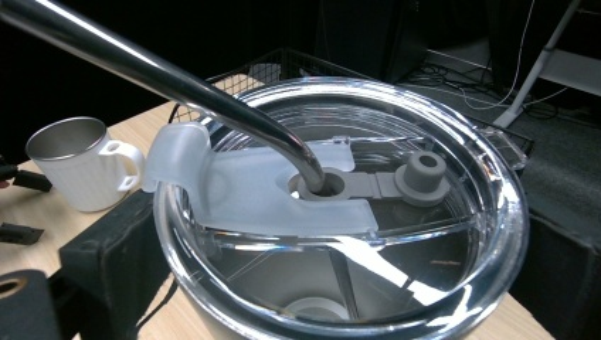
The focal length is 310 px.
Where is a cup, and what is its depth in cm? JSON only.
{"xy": [80, 159], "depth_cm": 35.4}
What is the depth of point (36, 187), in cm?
43.1
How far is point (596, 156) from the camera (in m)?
1.521
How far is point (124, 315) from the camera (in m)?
0.062
